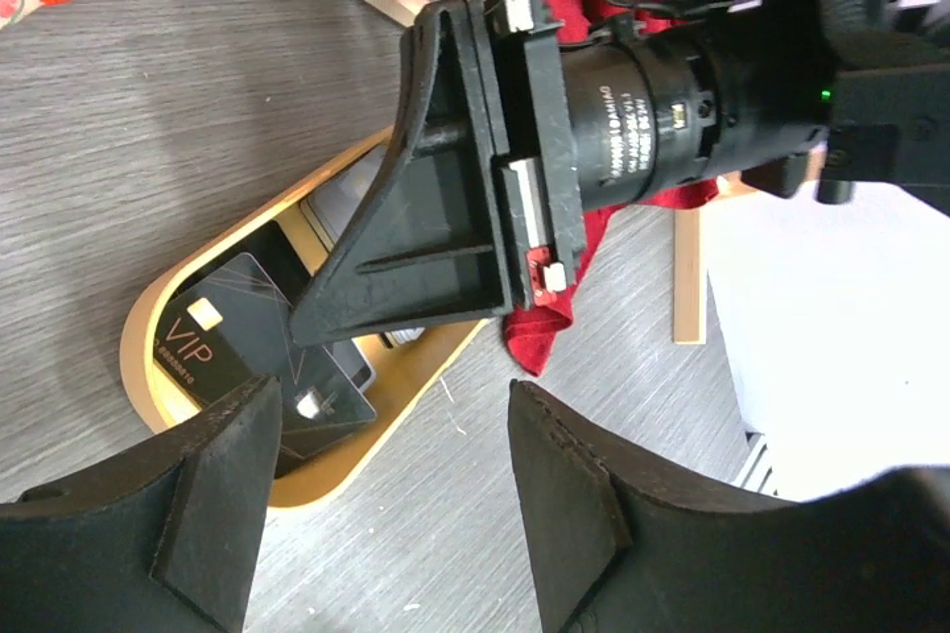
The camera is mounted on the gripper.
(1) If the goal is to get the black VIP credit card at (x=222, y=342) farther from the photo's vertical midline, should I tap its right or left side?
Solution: right
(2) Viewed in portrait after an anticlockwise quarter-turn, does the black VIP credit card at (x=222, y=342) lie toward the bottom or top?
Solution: bottom
